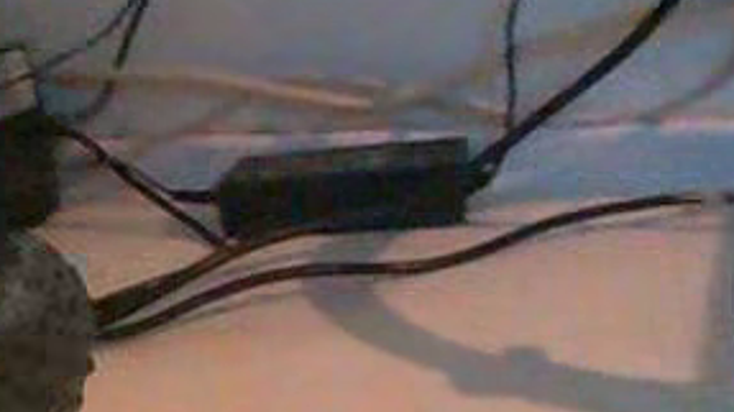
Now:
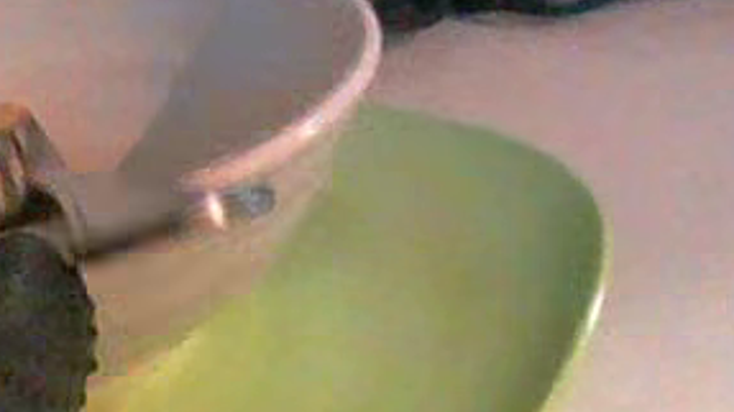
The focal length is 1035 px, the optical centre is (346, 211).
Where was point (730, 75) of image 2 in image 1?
[234, 387]
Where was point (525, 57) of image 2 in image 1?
hidden
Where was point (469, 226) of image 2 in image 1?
out of view
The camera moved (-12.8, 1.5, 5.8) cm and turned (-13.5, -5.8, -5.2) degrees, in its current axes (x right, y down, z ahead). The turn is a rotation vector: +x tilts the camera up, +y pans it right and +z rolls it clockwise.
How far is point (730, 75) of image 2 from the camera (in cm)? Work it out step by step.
Same point in image 1: (234, 387)
Lens distortion: small
Without the rotation = (234, 387) rotated by (13.5, 5.8, 5.2) degrees = (336, 135)
Parallax in x = 336 - 730 = -394 px
Pixels from centre = 336 - 346 = -10 px
Depth = (focal length · move right - pixels from centre · move ahead) / parallax = (1035 · (-12.8) - (-10) · 5.8) / (-394) = (-13248 - (-58)) / (-394) = -13190 / (-394) = 33.5 cm
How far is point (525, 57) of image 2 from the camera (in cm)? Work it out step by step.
Same point in image 1: hidden, so can't triangulate
Estimated depth ≈ 35.9 cm
